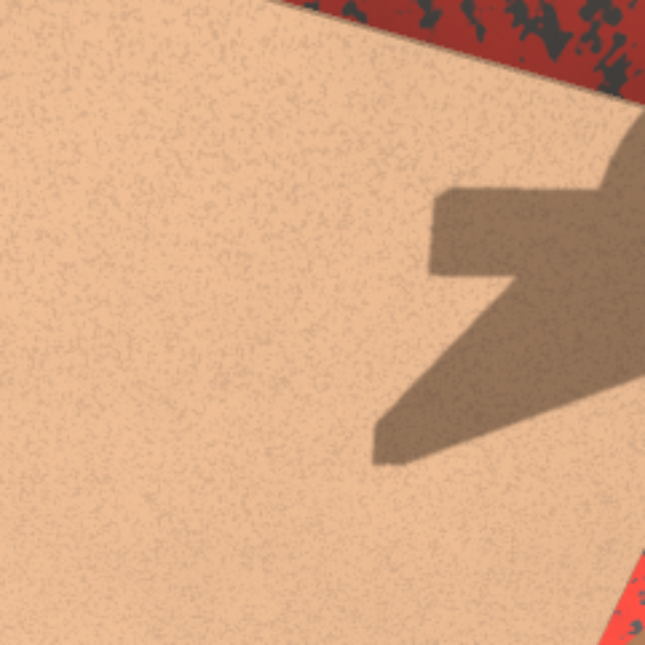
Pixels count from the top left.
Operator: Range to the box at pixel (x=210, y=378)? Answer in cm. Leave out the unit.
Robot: 17.7
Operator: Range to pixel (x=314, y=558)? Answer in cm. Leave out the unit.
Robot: 18.7
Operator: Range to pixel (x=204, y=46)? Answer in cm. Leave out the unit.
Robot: 16.3
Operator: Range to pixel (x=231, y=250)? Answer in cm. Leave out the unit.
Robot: 17.1
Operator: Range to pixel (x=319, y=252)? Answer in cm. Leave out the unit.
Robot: 17.2
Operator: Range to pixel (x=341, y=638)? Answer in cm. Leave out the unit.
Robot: 19.2
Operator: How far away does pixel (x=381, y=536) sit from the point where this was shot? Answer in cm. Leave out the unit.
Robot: 18.6
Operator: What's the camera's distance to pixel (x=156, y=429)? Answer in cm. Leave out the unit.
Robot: 18.0
